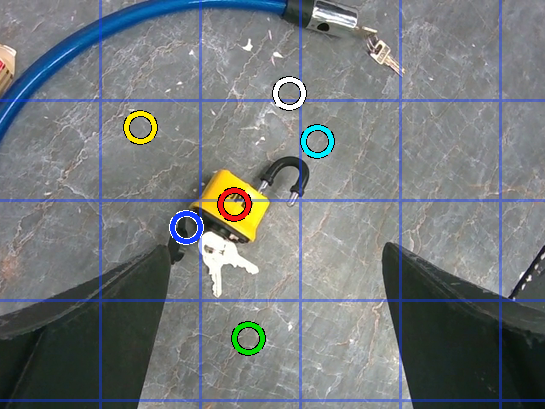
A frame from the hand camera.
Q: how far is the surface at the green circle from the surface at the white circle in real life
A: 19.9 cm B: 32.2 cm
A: A
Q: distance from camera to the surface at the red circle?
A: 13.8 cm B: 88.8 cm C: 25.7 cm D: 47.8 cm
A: C
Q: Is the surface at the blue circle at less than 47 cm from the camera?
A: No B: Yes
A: B
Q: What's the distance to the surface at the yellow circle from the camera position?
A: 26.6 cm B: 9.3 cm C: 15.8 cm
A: A
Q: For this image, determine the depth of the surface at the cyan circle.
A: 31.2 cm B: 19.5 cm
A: A
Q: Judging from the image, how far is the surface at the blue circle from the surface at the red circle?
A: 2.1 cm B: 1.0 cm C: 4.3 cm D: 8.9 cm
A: C
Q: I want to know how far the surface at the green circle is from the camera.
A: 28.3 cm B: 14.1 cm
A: A
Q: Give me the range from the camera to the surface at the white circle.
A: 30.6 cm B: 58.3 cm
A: A
